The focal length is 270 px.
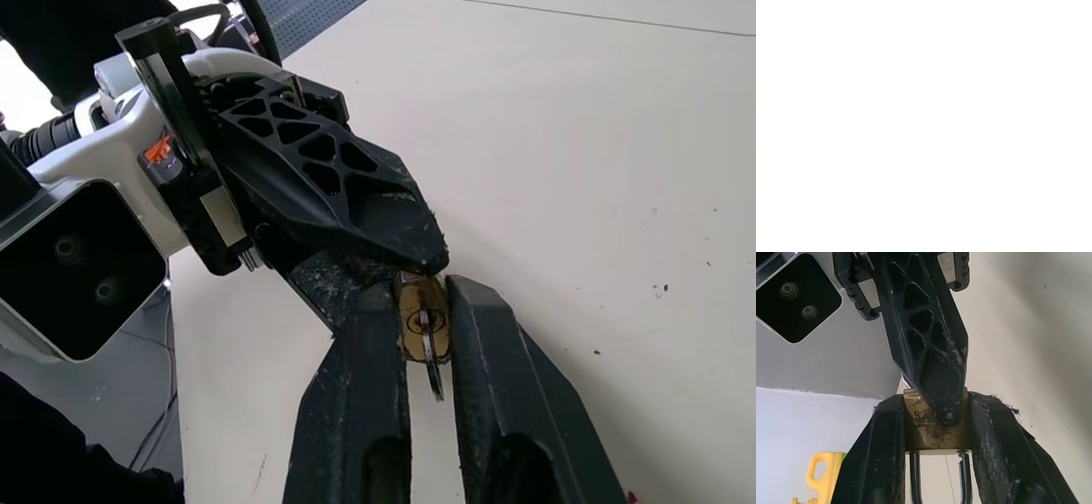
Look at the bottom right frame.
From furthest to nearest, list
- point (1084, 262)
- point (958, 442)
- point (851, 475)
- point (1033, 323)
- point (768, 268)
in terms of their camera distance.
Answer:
point (1033, 323) → point (1084, 262) → point (768, 268) → point (958, 442) → point (851, 475)

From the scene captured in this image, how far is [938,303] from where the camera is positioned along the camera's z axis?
91mm

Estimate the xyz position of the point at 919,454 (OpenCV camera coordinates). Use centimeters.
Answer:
(-0.2, 2.7, 9.3)

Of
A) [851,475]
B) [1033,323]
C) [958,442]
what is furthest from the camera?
[1033,323]

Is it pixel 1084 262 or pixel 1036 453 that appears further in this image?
pixel 1084 262

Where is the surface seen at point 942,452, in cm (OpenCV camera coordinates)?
(0.7, 2.6, 9.2)

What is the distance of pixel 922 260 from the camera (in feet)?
0.33

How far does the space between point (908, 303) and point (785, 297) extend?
7.1 cm

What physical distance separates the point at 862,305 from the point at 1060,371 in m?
0.14

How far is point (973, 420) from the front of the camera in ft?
0.28

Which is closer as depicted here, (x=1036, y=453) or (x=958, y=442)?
(x=1036, y=453)

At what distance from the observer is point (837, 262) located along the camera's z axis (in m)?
0.12

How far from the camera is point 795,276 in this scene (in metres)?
0.12

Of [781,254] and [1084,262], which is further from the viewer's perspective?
[1084,262]

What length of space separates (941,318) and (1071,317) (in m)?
0.13

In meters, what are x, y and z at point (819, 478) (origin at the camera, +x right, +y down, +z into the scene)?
(-0.222, 0.213, 0.547)

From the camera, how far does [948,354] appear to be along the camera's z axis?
8.9 centimetres

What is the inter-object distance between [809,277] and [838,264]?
2.3cm

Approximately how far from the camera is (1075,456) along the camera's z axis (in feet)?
0.55

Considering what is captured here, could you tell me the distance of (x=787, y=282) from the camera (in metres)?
0.12

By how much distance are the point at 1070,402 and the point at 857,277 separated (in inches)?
5.92

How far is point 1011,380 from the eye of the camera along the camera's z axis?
238 millimetres

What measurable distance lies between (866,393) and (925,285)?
69.7 centimetres
